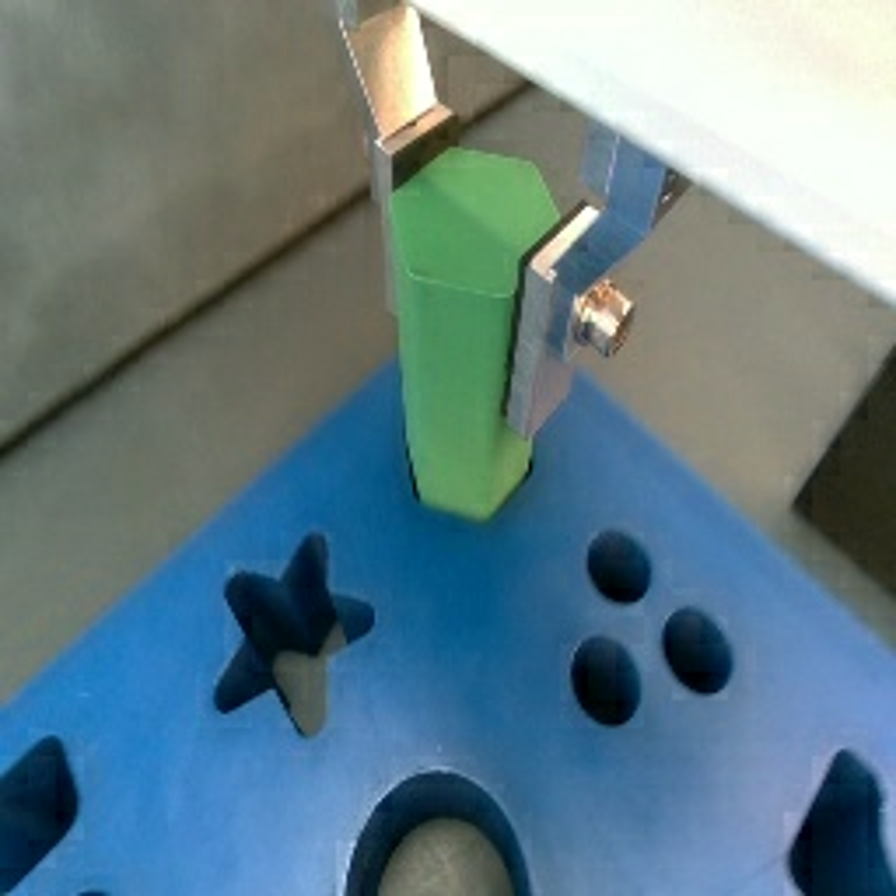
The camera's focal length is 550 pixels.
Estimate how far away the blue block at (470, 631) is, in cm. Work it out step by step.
Physical size ≈ 22.0 cm
Edge pixels: (89, 631), (866, 631)
Apparent size = 866 - 89 = 777 px
Depth = focal length × physical size / apparent size = 550 × 22.0 / 777 = 15.6 cm
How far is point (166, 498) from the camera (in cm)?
23.9
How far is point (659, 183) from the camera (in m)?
0.09
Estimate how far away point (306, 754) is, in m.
0.14
